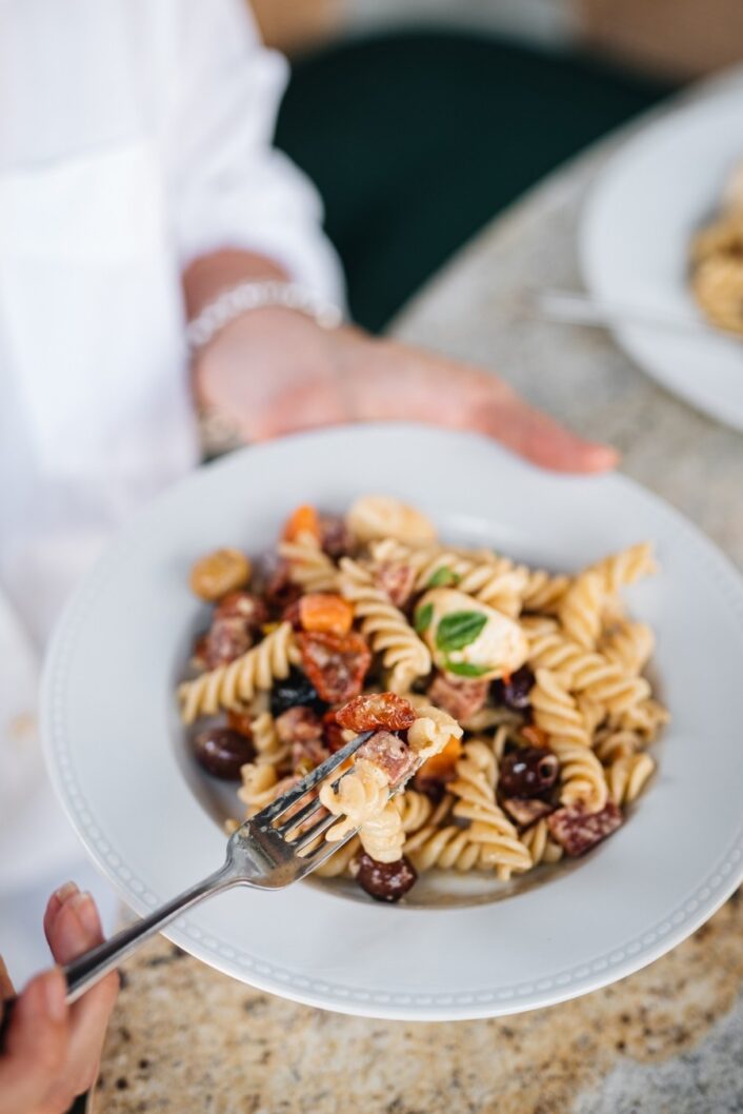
how long is the spiral pasta piece at <384, 628> actually, not in the image
Answer in millimeters. Number only.
Answer: 52
What's the spatial distance between the spiral pasta piece at <384, 628> and the fork handle at <138, 935>? Answer in millimeters. Number only.
Answer: 167
Work out how far the fork handle at <138, 935> is from the camera's viewpoint. Answer in millimeters. Number only.
Answer: 447
